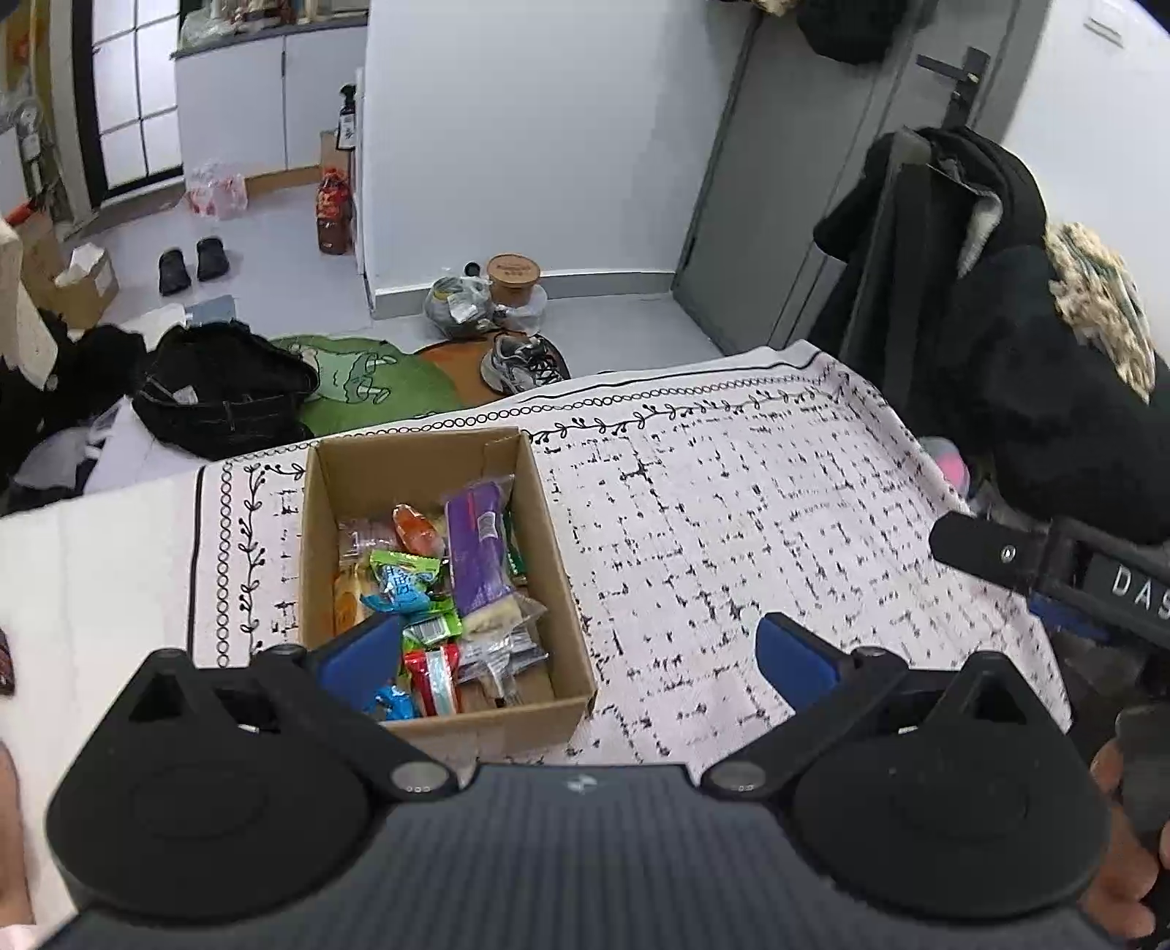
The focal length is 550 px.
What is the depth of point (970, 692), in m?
0.067
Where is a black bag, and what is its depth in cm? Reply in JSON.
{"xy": [217, 390], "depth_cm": 81.5}
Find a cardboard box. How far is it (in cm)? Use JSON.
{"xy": [363, 476], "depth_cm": 36.4}
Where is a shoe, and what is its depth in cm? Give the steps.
Position in the image: (518, 364)
Edges: (480, 372), (557, 350)
Size in pixels = √((557 - 480)² + (372 - 350)²) = 80 px
Real size ≈ 17.6 cm
Distance = focal length · real size / size in pixels = 550 · 17.6 / 80 = 121.0 cm
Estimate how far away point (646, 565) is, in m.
0.423
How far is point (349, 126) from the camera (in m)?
1.115
